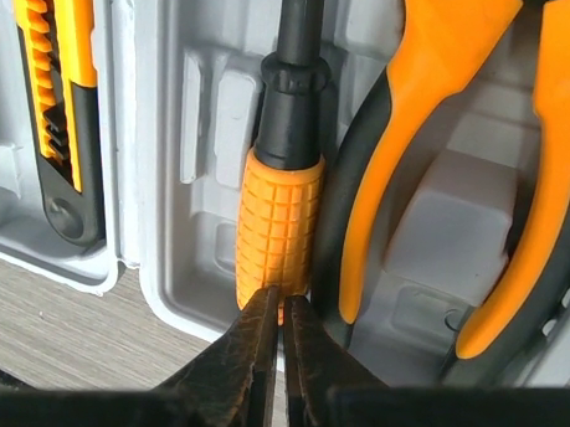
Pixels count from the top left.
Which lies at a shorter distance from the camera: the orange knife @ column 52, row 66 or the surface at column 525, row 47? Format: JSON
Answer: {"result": "surface at column 525, row 47"}
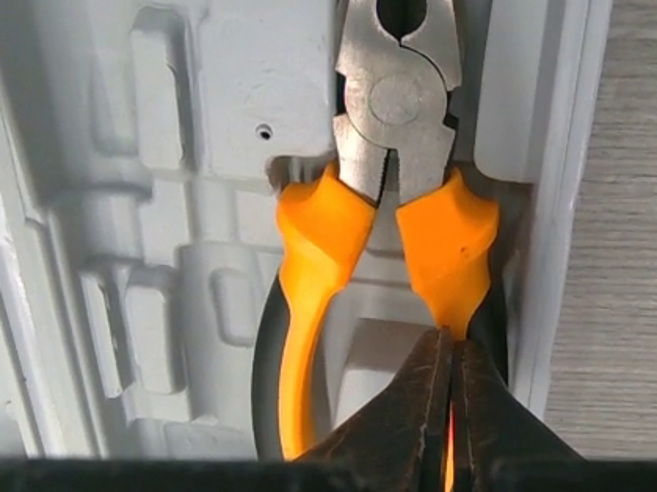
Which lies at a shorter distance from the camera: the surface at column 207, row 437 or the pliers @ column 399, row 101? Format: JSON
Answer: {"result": "pliers @ column 399, row 101"}
